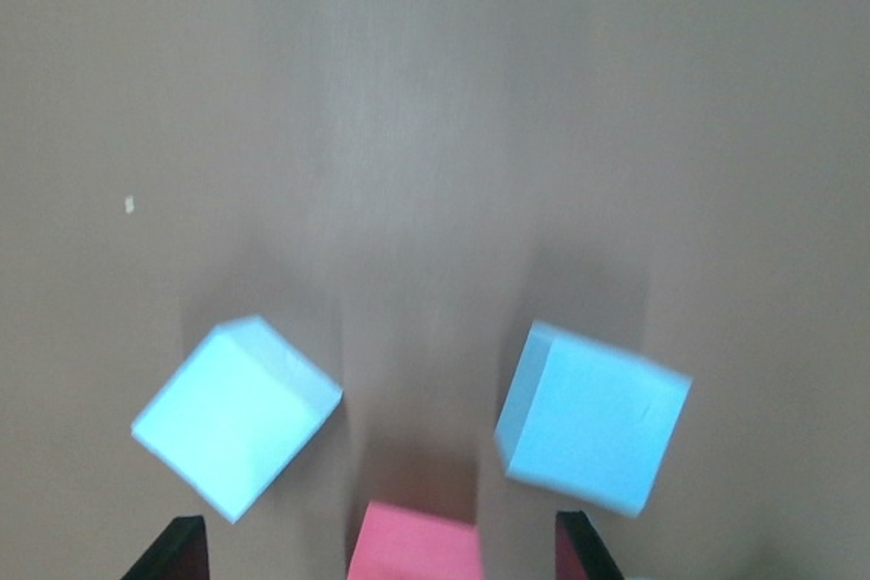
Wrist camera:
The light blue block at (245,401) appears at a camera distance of 25.3 cm.
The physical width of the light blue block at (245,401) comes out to 7.8 cm.
